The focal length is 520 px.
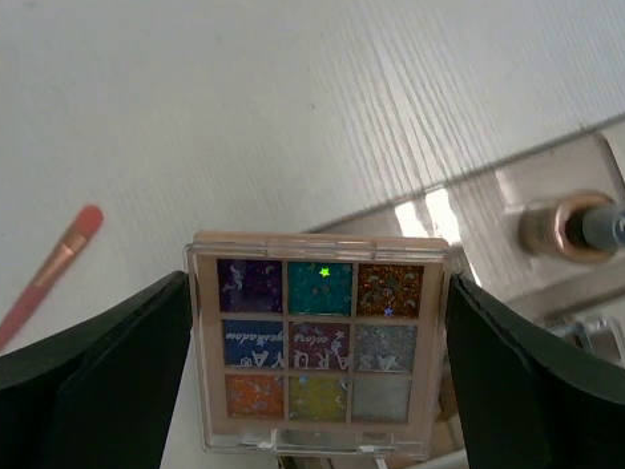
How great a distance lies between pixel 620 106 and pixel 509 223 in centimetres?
9.4

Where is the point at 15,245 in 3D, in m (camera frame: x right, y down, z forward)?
(-0.184, 0.006, 0.331)

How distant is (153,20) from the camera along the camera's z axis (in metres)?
0.321

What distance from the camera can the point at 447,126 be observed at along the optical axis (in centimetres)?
30.2

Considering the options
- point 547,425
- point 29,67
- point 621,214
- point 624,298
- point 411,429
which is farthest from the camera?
point 29,67

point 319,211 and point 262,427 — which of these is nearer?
point 262,427

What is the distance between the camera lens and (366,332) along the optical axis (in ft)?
0.484

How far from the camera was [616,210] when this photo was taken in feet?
0.667

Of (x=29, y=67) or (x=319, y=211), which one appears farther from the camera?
(x=29, y=67)

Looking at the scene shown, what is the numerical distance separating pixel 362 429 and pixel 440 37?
23.3cm

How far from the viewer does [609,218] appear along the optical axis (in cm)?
20.4

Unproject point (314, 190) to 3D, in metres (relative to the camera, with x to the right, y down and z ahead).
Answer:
(0.001, -0.026, 0.310)

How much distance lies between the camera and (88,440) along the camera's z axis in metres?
0.089

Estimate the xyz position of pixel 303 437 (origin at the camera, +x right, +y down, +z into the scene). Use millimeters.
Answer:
(-3, 65, 166)

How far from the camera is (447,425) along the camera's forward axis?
296 millimetres

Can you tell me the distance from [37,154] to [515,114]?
0.954ft

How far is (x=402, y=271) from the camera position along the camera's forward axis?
0.140m

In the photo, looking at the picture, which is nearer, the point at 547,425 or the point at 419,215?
the point at 547,425

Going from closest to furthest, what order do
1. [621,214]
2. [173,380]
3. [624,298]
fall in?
1. [173,380]
2. [621,214]
3. [624,298]

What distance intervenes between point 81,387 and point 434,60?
0.898 feet

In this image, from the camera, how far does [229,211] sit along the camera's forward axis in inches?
12.43

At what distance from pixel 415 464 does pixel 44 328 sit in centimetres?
23.9

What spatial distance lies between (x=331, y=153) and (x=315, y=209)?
0.034m
